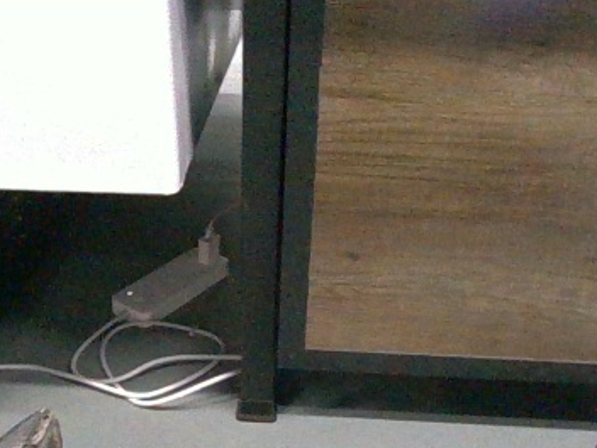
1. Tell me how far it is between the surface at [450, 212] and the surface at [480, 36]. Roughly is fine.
16 cm
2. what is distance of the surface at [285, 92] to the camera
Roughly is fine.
64 cm
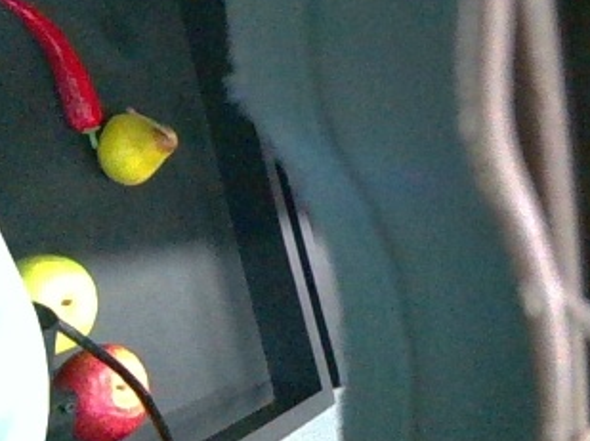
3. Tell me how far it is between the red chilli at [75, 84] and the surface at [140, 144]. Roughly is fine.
8 cm
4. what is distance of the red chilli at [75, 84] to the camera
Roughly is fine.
74 cm
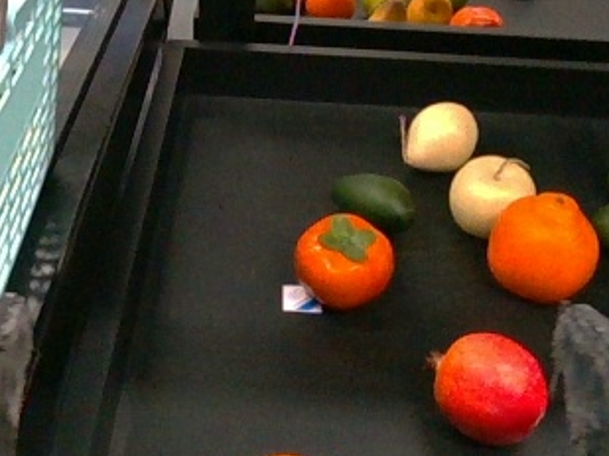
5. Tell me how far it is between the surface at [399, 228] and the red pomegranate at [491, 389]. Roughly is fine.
24 cm
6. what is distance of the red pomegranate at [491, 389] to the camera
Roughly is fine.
58 cm
